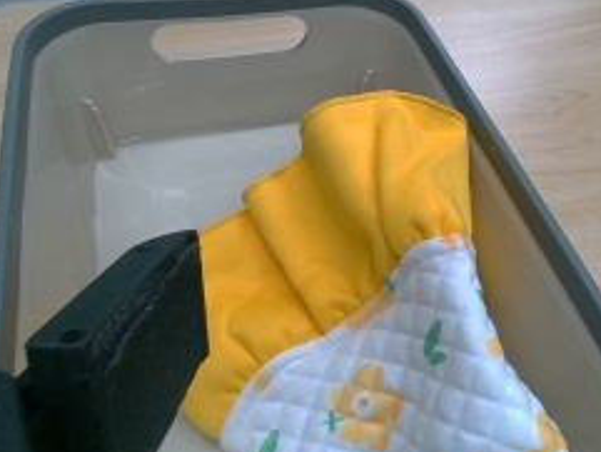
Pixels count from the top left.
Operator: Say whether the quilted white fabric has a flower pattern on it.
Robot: Yes, it does.
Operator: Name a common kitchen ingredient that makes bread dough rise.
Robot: Yeast
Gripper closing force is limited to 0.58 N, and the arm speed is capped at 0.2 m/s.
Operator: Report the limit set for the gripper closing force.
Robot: The gripper closing force is limited to 0.58 N.
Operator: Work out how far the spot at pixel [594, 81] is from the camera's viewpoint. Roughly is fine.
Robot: 397 millimetres, roughly.
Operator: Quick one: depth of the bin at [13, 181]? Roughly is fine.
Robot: 206 millimetres from the camera.
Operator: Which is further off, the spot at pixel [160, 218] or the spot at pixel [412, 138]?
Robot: That would be the spot at pixel [160, 218].
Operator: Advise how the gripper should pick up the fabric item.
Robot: Pinch a raised fold of the fabric gently and lift it slowly so it doesn't snag on anything.
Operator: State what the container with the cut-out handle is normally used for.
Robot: It is normally used for storing and carrying household items.
